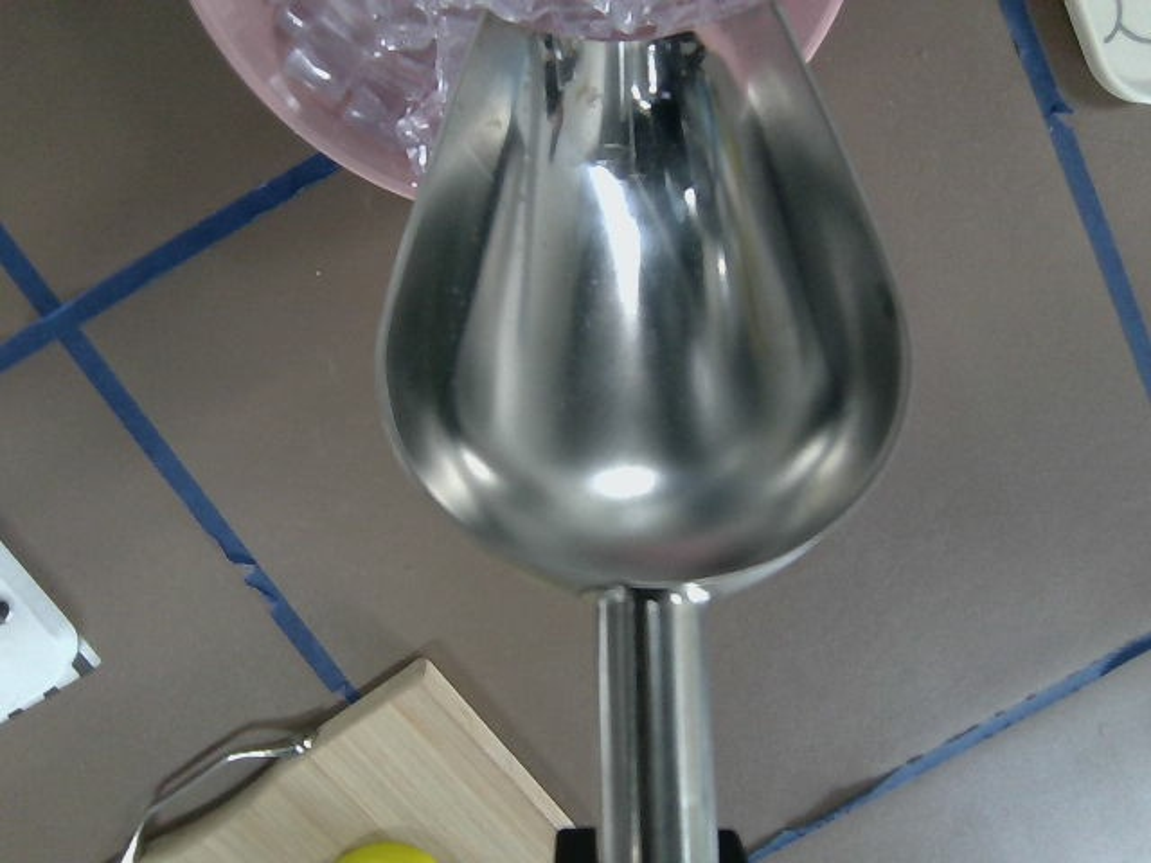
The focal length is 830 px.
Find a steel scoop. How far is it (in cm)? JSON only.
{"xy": [641, 358], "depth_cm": 12.3}
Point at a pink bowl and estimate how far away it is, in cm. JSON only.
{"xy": [234, 27], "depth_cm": 23.9}
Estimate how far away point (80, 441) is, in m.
0.351
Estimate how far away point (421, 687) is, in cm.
37.8
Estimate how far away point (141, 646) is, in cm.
37.8
